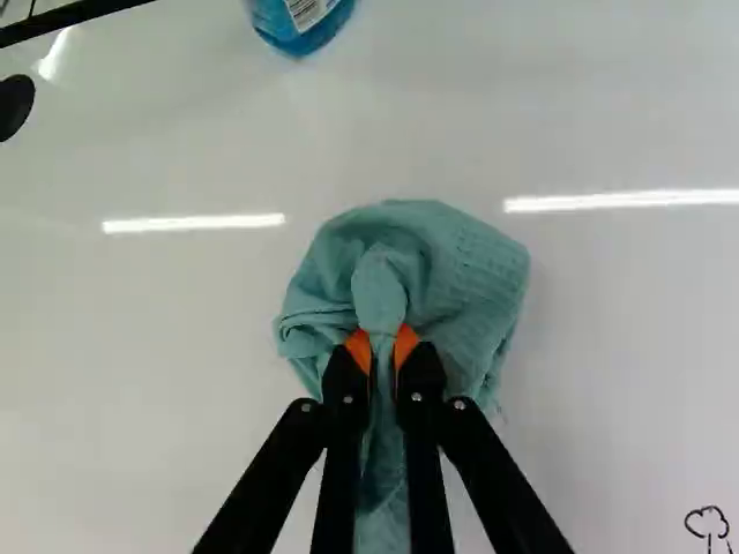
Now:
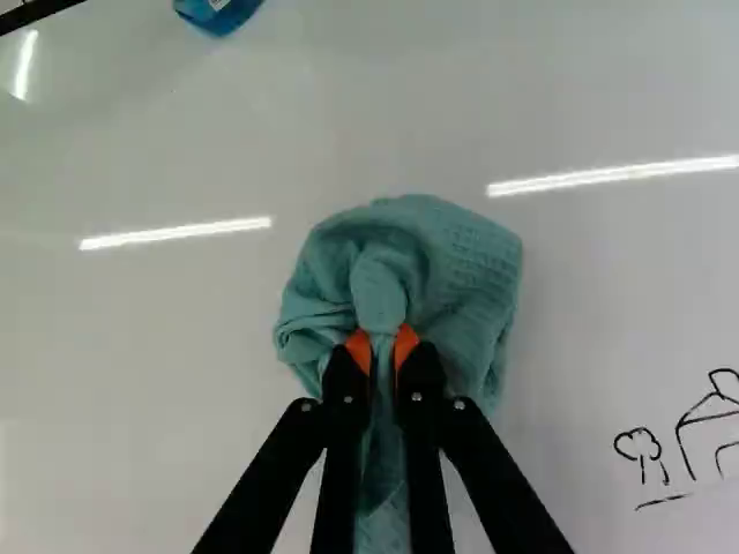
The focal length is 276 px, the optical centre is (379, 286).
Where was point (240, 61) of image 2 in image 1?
[317, 86]
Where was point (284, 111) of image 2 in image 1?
[361, 144]
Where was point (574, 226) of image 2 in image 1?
[663, 294]
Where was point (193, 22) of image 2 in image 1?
[274, 42]
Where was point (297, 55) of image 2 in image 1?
[377, 86]
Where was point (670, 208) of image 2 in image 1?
out of view
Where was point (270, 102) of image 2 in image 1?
[347, 132]
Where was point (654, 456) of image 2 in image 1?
[719, 533]
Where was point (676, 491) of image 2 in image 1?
out of view
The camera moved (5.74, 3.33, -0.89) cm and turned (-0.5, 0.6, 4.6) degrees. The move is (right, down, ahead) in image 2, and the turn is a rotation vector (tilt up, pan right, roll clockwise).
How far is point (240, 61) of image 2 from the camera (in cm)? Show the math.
In image 1: (317, 86)
Lens distortion: small
With the camera's turn undone = (317, 86) rotated by (0.5, -0.6, -4.6) degrees = (297, 88)
Parallax in x = 297 − 240 = 57 px
Pixels from centre = 297 − 379 = -82 px
Depth = (focal length × move right − pixels from centre × move ahead) ÷ parallax = (276 × 5.74 − (-82) × (-0.89)) ÷ 57 = (1584.24 − 72.98) ÷ 57 = 1511.26 ÷ 57 = 26.5 cm
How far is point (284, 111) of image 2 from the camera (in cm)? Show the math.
In image 1: (361, 144)
Lens distortion: small
With the camera's turn undone = (361, 144) rotated by (0.5, -0.6, -4.6) degrees = (347, 143)
Parallax in x = 347 − 284 = 63 px
Pixels from centre = 347 − 379 = -32 px
Depth = (focal length × move right − pixels from centre × move ahead) ÷ parallax = (276 × 5.74 − (-32) × (-0.89)) ÷ 63 = (1584.24 − 28.48) ÷ 63 = 1555.76 ÷ 63 = 24.7 cm
